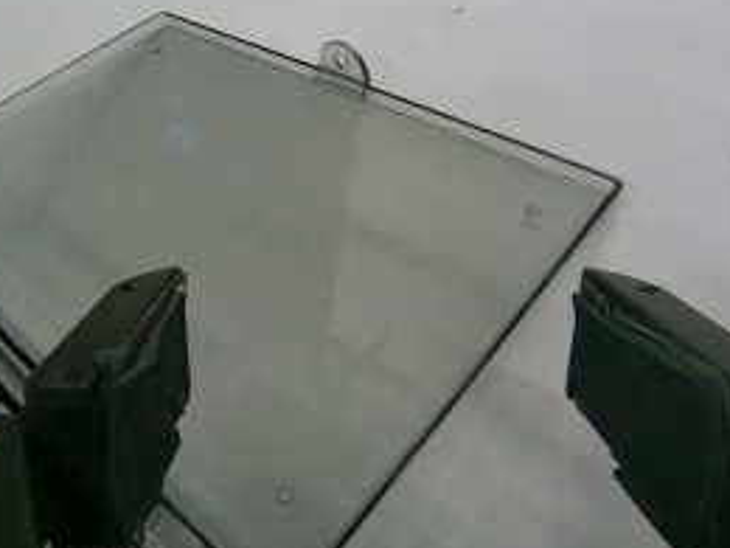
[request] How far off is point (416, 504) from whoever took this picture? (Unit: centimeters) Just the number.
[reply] 13.7
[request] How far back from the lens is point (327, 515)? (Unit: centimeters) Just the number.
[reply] 14.0
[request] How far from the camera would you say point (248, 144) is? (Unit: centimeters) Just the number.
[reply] 19.7
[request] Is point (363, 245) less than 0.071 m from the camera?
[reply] no
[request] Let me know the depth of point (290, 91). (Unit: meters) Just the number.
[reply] 0.202
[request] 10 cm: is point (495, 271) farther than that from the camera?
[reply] yes
